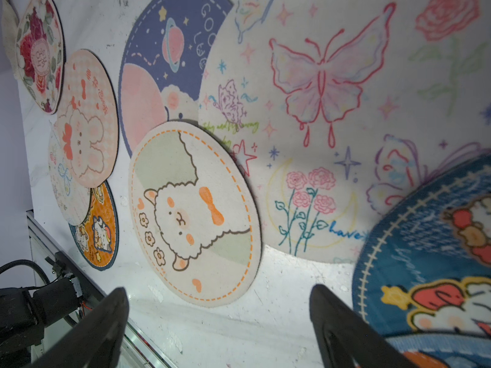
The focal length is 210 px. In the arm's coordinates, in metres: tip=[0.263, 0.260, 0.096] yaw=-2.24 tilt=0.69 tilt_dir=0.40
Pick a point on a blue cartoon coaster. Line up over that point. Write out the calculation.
Blue cartoon coaster: at (172, 36)
Going straight down, the gripper lands at: (279, 237)
Offset right in the picture ≈ -0.105 m
Offset up in the picture ≈ 0.158 m
Picture right, in the arm's axes = (cos(yaw), sin(yaw)) = (cos(-2.24), sin(-2.24)) = (-0.620, -0.784)
Picture up, in the arm's axes = (-sin(yaw), cos(yaw)) = (0.784, -0.620)
Move = offset right * picture right + offset up * picture up = -0.105 * (-0.620, -0.784) + 0.158 * (0.784, -0.620) = (0.189, -0.016) m
New position = tip + move = (0.263, 0.260) + (0.189, -0.016) = (0.452, 0.244) m
Length of the move = sqrt(0.189^2 + (-0.016)^2) = 0.190 m
Already lined up (within 0.02 m)? 0.190 >= 0.02, so no
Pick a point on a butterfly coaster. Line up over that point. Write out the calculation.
Butterfly coaster: at (336, 98)
Going straight down, the gripper lands at: (279, 237)
Offset right in the picture ≈ 0.031 m
Offset up in the picture ≈ 0.092 m
Picture right, in the arm's axes = (cos(yaw), sin(yaw)) = (cos(-2.24), sin(-2.24)) = (-0.620, -0.784)
Picture up, in the arm's axes = (-sin(yaw), cos(yaw)) = (0.784, -0.620)
Move = offset right * picture right + offset up * picture up = 0.031 * (-0.620, -0.784) + 0.092 * (0.784, -0.620) = (0.053, -0.081) m
New position = tip + move = (0.263, 0.260) + (0.053, -0.081) = (0.316, 0.179) m
Length of the move = sqrt(0.053^2 + (-0.081)^2) = 0.097 m
Already lined up (within 0.02 m)? 0.097 >= 0.02, so no
